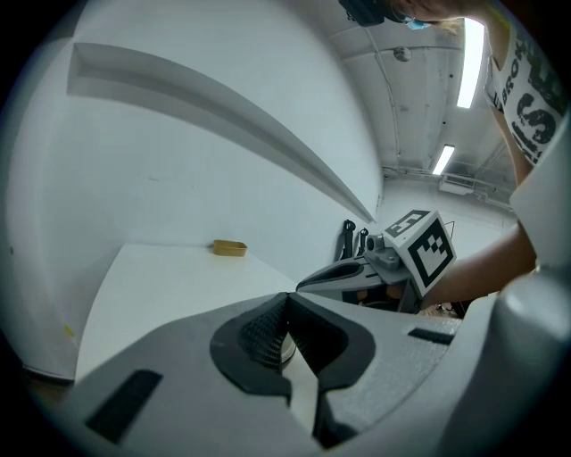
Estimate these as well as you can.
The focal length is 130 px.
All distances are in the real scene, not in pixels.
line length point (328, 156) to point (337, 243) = 136.1 cm.
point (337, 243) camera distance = 202.6 cm.
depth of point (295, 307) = 8.8 cm.
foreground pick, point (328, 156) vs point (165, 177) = Point (165, 177).
